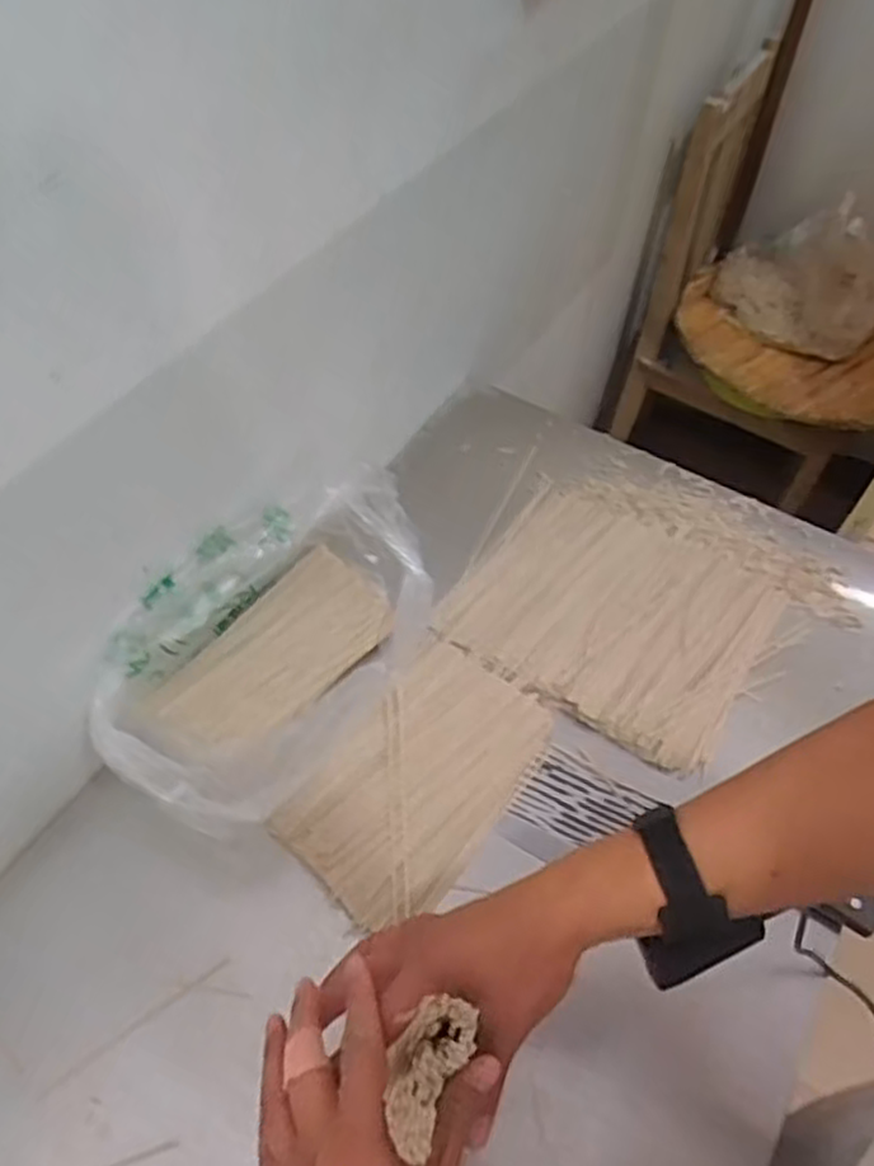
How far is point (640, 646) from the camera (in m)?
0.839
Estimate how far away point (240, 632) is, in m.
0.654
